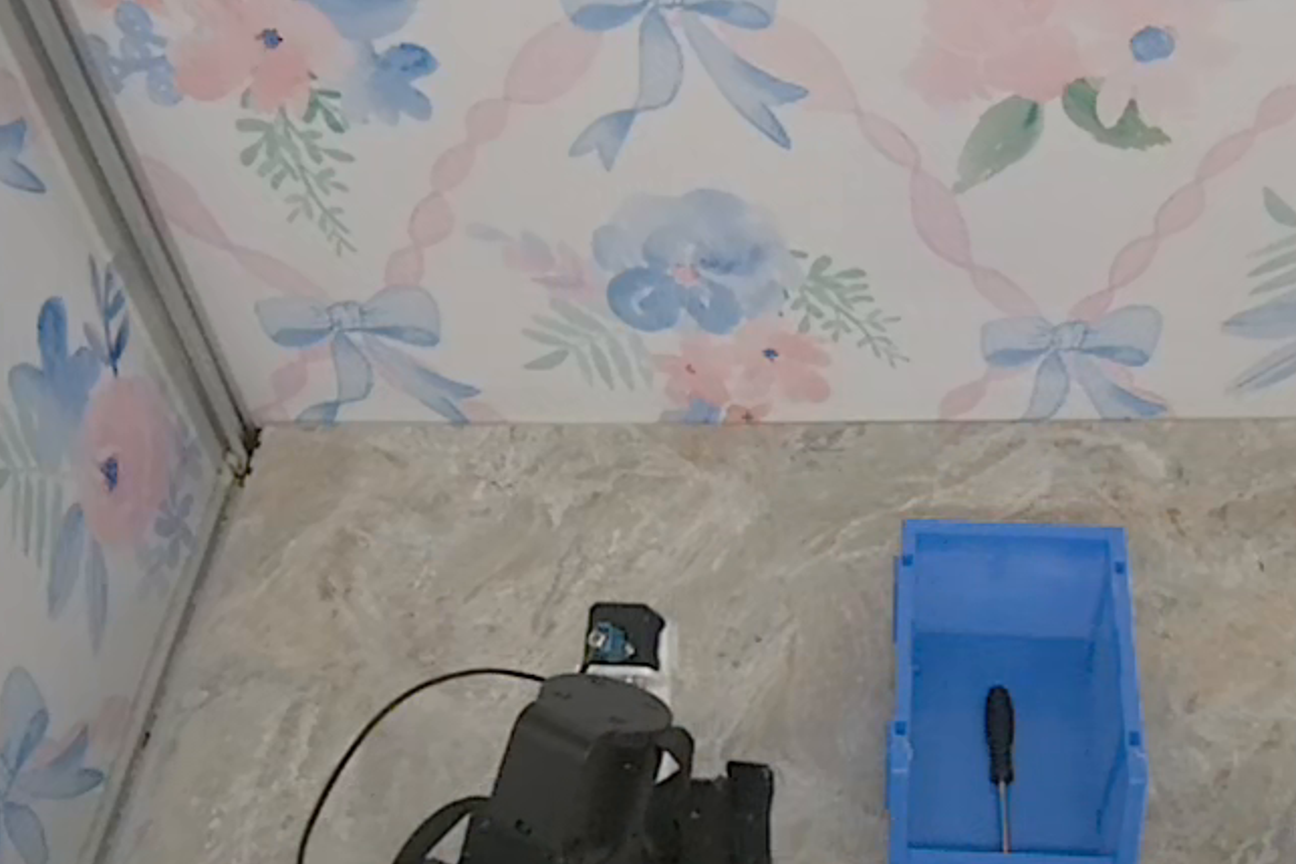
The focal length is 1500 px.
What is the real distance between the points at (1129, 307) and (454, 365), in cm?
53.9
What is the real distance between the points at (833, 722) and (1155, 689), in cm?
23.2
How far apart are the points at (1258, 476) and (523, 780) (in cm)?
77.1
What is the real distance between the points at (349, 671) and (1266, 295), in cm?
74.3
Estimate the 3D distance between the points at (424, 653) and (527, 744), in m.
0.525
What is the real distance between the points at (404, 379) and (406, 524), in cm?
13.3
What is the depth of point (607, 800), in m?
0.612
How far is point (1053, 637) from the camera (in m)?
1.065
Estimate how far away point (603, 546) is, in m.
1.155
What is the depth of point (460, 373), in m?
1.219
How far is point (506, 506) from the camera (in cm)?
118.3
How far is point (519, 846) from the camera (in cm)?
60.3
